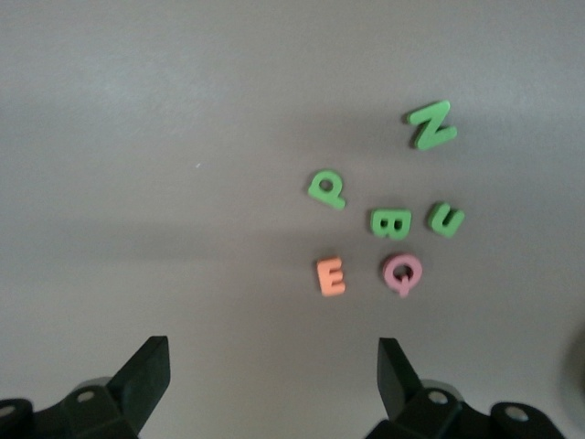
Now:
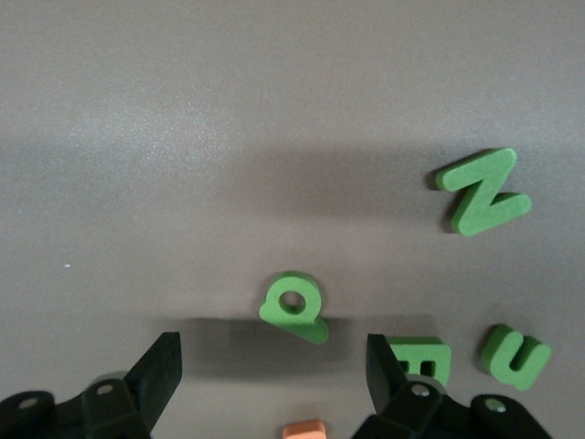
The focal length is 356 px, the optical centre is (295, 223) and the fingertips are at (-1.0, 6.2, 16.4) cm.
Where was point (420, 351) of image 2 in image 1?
[395, 214]
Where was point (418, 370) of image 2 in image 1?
[393, 226]
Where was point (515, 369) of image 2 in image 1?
[445, 225]
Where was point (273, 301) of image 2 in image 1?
[316, 185]
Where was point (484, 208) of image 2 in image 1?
[432, 135]
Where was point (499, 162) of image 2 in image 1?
[441, 108]
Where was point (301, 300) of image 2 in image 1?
[330, 185]
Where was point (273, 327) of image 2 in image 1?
[314, 200]
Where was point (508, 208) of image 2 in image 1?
[444, 134]
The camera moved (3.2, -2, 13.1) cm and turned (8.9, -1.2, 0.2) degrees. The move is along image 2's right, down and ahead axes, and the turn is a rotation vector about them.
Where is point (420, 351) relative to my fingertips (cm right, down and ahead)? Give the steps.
In image 1: (395, 214)
Lens distortion: small
With the camera's turn undone = (395, 214) rotated by (-8.9, 1.2, -0.2) degrees = (404, 269)
Parallax in y = 269 - 351 = -82 px
Pixels from centre = 269 - 223 = 46 px
Depth = (focal length * move down - pixels from centre * move ahead) / parallax = (356 * (-2) - 46 * 13.1) / (-82) = (-712 - 602.6) / (-82) = -1314.6 / (-82) = 16.0 cm
Right of the camera = (x - centre x) * depth / focal length = (420 - 295) * 16.0 / 356 = 5.6 cm
Down from the camera = (y - centre y) * depth / focal length = (351 - 223) * 16.0 / 356 = 5.8 cm
From the fingertips = (right, down, depth) - fingertips = (5.6, 5.8, 16.0) - (-1.0, 6.2, 16.4) = (6.6, -0.4, -0.4) cm
If I closed now, would that point be between the fingertips? no
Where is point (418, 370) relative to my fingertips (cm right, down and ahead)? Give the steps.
In image 1: (393, 226)
Lens distortion: small
With the camera's turn undone = (393, 226) rotated by (-8.9, 1.2, -0.2) degrees = (403, 282)
Parallax in y = 282 - 370 = -88 px
Pixels from centre = 282 - 223 = 59 px
Depth = (focal length * move down - pixels from centre * move ahead) / parallax = (356 * (-2) - 59 * 13.1) / (-88) = (-712 - 772.9) / (-88) = -1484.9 / (-88) = 16.9 cm
Right of the camera = (x - centre x) * depth / focal length = (418 - 295) * 16.9 / 356 = 5.8 cm
Down from the camera = (y - centre y) * depth / focal length = (370 - 223) * 16.9 / 356 = 7.0 cm
From the fingertips = (right, down, depth) - fingertips = (5.8, 7.0, 16.9) - (-1.0, 6.2, 16.4) = (6.8, 0.8, 0.5) cm
If I closed now, would that point be between the fingertips? no
